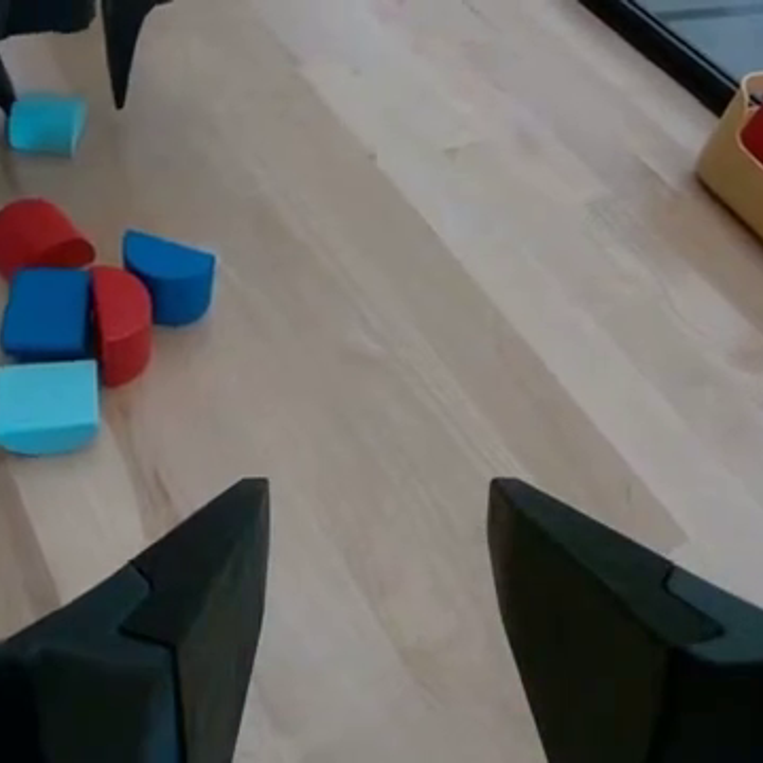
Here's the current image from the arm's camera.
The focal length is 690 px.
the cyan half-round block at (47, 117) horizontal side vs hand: left
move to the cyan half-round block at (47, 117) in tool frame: 14.1 cm left, 6.0 cm up and 26.6 cm forward
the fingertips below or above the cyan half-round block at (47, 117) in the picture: below
